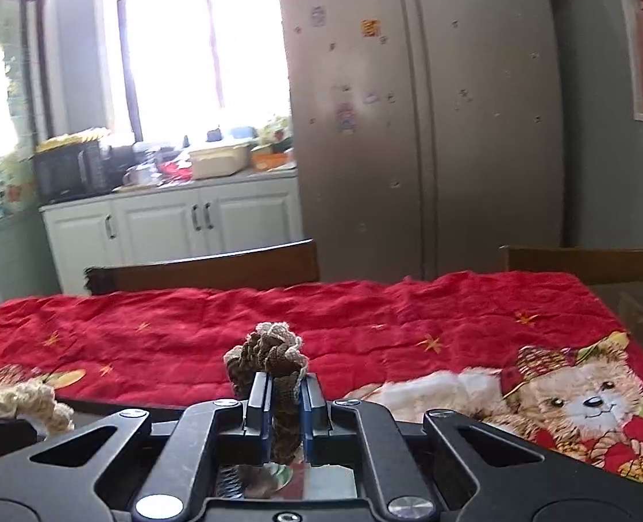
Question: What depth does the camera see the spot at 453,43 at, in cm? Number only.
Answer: 118.0

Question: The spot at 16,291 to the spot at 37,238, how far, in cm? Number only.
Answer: 31.9

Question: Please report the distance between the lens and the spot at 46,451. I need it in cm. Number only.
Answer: 6.1

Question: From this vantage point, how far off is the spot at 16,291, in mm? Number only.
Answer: 1794

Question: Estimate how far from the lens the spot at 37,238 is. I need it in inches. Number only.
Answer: 76.5

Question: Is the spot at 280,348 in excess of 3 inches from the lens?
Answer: Yes.

